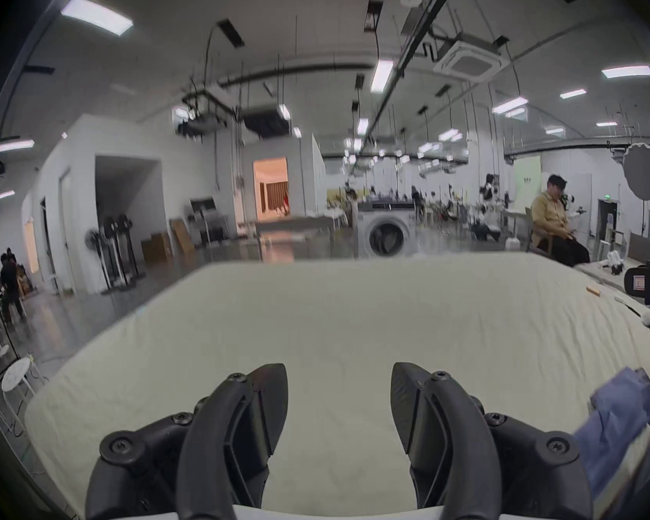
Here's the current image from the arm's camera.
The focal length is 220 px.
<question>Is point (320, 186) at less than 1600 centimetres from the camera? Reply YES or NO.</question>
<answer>YES.</answer>
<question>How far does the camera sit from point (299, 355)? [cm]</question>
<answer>40.6 centimetres.</answer>
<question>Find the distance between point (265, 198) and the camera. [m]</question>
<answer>6.896 metres.</answer>
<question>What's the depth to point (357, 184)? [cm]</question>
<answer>761.2 centimetres.</answer>
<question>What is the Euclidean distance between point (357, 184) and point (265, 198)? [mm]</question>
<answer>3295 millimetres.</answer>
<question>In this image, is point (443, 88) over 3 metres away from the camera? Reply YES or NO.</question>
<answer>YES.</answer>
